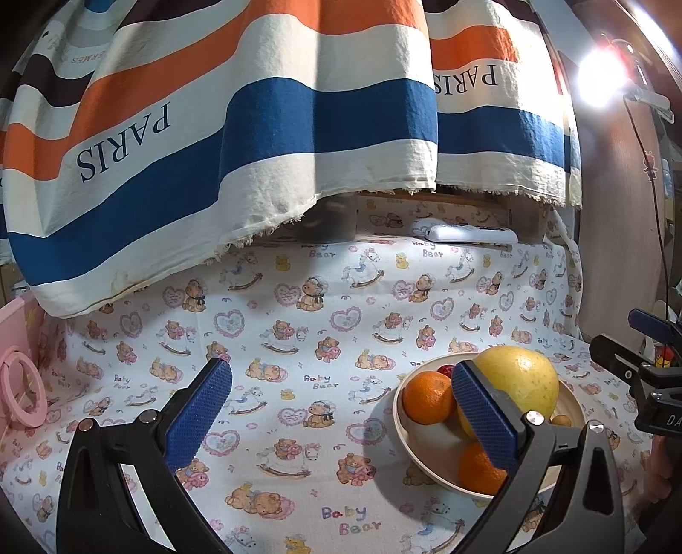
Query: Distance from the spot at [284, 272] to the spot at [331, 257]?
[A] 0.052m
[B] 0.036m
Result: A
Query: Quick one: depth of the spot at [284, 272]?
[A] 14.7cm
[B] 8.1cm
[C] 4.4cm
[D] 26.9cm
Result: D
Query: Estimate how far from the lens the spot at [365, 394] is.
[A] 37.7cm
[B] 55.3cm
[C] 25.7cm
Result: C
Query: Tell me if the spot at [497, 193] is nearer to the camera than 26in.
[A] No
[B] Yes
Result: B
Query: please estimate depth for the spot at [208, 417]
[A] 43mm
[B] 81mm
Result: B
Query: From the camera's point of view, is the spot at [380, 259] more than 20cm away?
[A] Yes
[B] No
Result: A
